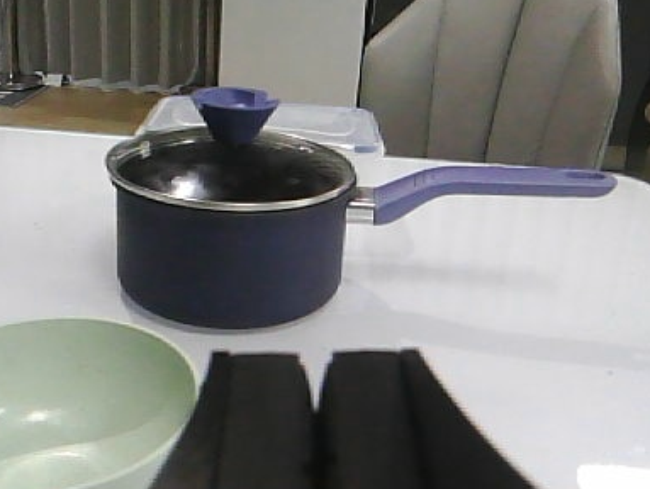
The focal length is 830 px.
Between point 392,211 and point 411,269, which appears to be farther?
point 411,269

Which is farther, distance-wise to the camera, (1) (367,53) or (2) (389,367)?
(1) (367,53)

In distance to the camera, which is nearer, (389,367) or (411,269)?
(389,367)

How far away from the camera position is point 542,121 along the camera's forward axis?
5.057 ft

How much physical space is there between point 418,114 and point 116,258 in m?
1.09

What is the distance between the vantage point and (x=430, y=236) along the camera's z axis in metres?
0.73

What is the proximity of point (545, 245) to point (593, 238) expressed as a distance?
53 mm

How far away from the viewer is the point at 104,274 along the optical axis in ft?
2.00

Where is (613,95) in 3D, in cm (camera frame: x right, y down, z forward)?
(48.1, -24.9, 140.3)

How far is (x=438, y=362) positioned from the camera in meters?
0.54

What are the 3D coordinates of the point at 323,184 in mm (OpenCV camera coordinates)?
(-1, -41, 567)

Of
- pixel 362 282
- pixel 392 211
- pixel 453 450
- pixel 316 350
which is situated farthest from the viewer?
pixel 362 282

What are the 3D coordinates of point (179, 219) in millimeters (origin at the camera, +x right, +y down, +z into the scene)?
(-90, -15, 513)

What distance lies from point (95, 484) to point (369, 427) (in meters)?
0.26

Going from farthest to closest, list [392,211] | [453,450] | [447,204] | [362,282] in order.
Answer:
1. [447,204]
2. [362,282]
3. [392,211]
4. [453,450]

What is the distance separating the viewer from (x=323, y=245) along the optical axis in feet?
1.83

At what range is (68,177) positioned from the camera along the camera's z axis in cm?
78.7

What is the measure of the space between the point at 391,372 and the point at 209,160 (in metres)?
0.47

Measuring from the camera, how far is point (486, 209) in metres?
0.80

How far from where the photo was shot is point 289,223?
525mm

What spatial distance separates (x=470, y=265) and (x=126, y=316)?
0.922 ft

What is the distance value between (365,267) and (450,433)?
1.842 feet

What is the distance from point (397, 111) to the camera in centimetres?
161.6
